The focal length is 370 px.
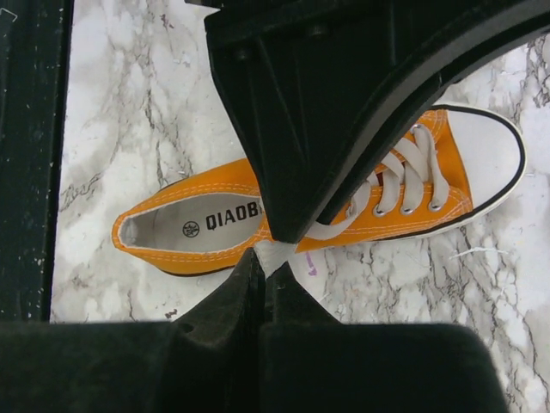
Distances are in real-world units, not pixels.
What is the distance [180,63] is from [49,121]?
0.371 feet

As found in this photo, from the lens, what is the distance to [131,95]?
0.286 meters

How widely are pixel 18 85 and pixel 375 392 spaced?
358mm

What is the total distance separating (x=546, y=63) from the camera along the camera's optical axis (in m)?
0.261

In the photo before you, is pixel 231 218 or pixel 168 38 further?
pixel 168 38

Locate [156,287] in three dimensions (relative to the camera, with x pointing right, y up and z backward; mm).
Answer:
(-86, -59, -273)

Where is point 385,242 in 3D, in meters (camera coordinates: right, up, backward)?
(0.078, -0.025, -0.261)

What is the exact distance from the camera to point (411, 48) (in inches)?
3.53

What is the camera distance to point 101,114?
28.7 centimetres

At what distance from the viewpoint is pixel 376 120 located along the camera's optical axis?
11.0 centimetres

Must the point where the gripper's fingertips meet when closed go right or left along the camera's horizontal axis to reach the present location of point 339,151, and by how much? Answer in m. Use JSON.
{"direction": "right", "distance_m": 0.023}

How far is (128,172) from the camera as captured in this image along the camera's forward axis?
11.10 inches

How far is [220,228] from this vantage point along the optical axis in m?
0.253

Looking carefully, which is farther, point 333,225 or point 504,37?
point 333,225

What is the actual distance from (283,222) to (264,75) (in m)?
0.055

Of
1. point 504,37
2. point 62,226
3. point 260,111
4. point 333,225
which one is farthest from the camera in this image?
point 62,226

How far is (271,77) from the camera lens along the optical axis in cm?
12.2

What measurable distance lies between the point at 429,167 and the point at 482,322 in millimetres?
120

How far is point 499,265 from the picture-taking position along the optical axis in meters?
0.253

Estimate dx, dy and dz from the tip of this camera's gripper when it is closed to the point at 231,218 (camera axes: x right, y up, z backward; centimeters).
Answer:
(-2.7, 1.2, -10.5)

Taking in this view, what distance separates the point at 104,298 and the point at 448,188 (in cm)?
24.7

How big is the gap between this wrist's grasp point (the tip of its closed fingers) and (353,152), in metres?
0.055

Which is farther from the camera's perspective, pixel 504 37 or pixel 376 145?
pixel 376 145

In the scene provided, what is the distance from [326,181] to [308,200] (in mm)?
11

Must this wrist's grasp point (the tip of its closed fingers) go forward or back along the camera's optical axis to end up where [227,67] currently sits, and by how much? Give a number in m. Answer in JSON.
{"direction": "back", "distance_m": 0.022}

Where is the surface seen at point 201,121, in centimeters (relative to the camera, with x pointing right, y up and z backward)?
(-5.5, 6.3, -28.0)

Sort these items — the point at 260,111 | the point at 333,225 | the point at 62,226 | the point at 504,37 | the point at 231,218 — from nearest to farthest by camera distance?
the point at 504,37 < the point at 260,111 < the point at 333,225 < the point at 231,218 < the point at 62,226
